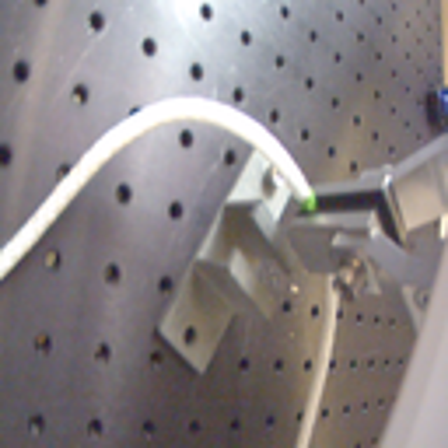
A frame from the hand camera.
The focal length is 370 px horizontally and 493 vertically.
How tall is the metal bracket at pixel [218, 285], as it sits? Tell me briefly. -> It's 2.9 cm tall.
